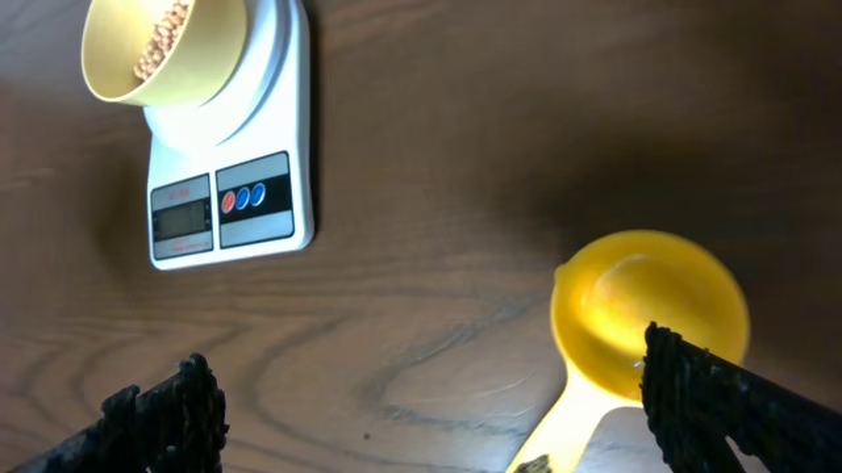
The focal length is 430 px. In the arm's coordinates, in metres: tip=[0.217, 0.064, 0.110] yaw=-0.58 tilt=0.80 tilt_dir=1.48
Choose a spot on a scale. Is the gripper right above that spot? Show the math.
Scale: pixel (229, 205)
Spot straight below the gripper: (530, 367)
Error right in the image ≈ -0.192 m
Error up in the image ≈ 0.101 m
Image right, in the arm's axes = (cos(yaw), sin(yaw)) = (cos(-0.58), sin(-0.58)) = (0.836, -0.548)
Image up, in the arm's axes = (-sin(yaw), cos(yaw)) = (0.548, 0.836)
Move = error right × image right + error up × image up = -0.192 × (0.836, -0.548) + 0.101 × (0.548, 0.836) = (-0.105, 0.190) m
Target = tip + move = (0.217, 0.064) + (-0.105, 0.190) = (0.112, 0.254) m
Distance to move = √((-0.105)² + 0.190²) = 0.217 m
Lined up (within 0.02 m)? 0.217 ≥ 0.02, so no
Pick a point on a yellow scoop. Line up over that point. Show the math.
Yellow scoop: pixel (641, 277)
Spot straight below the gripper: (530, 367)
Error right in the image ≈ 0.051 m
Error up in the image ≈ 0.038 m
Image right, in the arm's axes = (cos(yaw), sin(yaw)) = (cos(-0.58), sin(-0.58)) = (0.836, -0.548)
Image up, in the arm's axes = (-sin(yaw), cos(yaw)) = (0.548, 0.836)
Move = error right × image right + error up × image up = 0.051 × (0.836, -0.548) + 0.038 × (0.548, 0.836) = (0.063, 0.004) m
Target = tip + move = (0.217, 0.064) + (0.063, 0.004) = (0.280, 0.068) m
Distance to move = √(0.063² + 0.004²) = 0.063 m
Lined up before moving (within 0.02 m)? 0.063 ≥ 0.02, so no
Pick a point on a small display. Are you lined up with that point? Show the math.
Small display: pixel (179, 218)
Spot straight below the gripper: (530, 367)
Error right in the image ≈ -0.244 m
Error up in the image ≈ 0.099 m
Image right, in the arm's axes = (cos(yaw), sin(yaw)) = (cos(-0.58), sin(-0.58)) = (0.836, -0.548)
Image up, in the arm's axes = (-sin(yaw), cos(yaw)) = (0.548, 0.836)
Move = error right × image right + error up × image up = -0.244 × (0.836, -0.548) + 0.099 × (0.548, 0.836) = (-0.150, 0.216) m
Target = tip + move = (0.217, 0.064) + (-0.150, 0.216) = (0.067, 0.280) m
Distance to move = √((-0.150)² + 0.216²) = 0.263 m
Lined up (within 0.02 m)? 0.263 ≥ 0.02, so no
